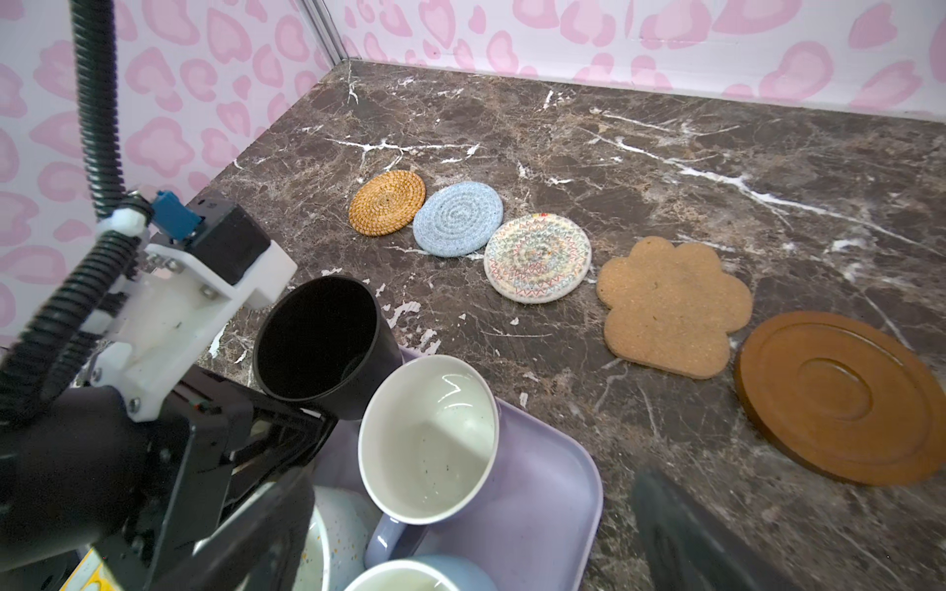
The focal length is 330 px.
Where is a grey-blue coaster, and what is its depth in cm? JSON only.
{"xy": [458, 218], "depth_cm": 38.7}
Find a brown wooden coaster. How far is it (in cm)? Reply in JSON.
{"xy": [389, 200], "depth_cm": 43.3}
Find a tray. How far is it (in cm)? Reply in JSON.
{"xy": [527, 528], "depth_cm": 23.2}
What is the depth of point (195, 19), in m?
0.54
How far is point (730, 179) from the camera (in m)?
0.34
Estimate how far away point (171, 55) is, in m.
0.53
